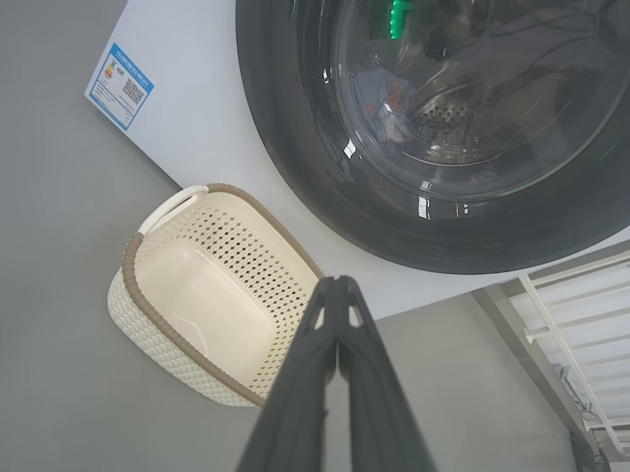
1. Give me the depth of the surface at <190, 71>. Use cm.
Approx. 39.0 centimeters
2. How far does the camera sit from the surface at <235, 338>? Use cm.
Approx. 51.0 centimeters
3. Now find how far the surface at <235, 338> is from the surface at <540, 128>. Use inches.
Approx. 19.5 inches
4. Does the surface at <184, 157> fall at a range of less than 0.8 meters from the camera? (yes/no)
Yes
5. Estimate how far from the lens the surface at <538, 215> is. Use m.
Approx. 0.325 meters
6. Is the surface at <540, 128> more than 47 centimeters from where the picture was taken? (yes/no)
No
